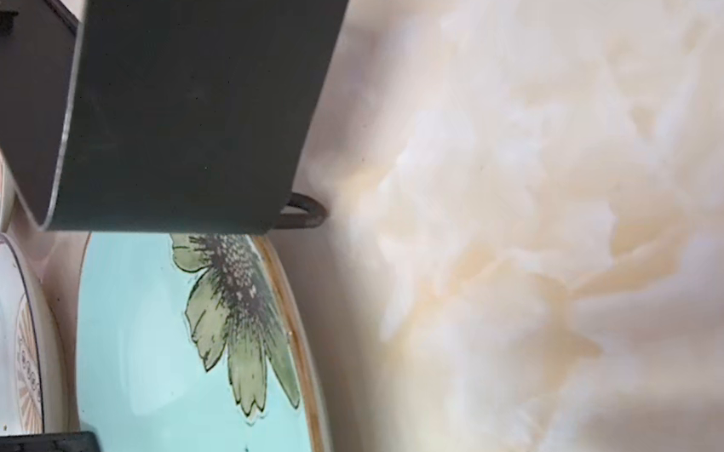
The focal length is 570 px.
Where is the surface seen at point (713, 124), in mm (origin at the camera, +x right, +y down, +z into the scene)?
(59, -15, 95)

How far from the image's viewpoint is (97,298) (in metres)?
0.27

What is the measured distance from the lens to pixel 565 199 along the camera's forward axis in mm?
114

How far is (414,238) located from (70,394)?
0.29 m

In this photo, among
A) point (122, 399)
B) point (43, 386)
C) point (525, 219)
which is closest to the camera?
point (525, 219)

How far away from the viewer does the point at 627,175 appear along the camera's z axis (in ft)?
0.35

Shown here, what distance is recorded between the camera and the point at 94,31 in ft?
0.34

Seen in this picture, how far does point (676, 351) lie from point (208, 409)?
165 millimetres

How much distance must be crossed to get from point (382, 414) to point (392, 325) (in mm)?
23

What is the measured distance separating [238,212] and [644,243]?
0.290 ft

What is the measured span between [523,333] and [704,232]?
4.0cm

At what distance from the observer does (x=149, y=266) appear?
0.24 m

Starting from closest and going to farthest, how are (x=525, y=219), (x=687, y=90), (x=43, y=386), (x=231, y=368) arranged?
(x=687, y=90)
(x=525, y=219)
(x=231, y=368)
(x=43, y=386)

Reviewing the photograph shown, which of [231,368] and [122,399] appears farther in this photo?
[122,399]

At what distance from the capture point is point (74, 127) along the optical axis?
109 millimetres

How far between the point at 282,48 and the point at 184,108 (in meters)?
0.02

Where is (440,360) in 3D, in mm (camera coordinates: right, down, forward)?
(20, 31, 138)

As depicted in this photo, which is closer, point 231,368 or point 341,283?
point 341,283

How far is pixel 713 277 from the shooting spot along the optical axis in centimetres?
9.4

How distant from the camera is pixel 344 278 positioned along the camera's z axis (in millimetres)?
166

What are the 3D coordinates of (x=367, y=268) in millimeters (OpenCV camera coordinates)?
(2, 12, 158)

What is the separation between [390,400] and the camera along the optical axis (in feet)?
0.50

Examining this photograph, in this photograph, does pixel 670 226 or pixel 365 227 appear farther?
pixel 365 227
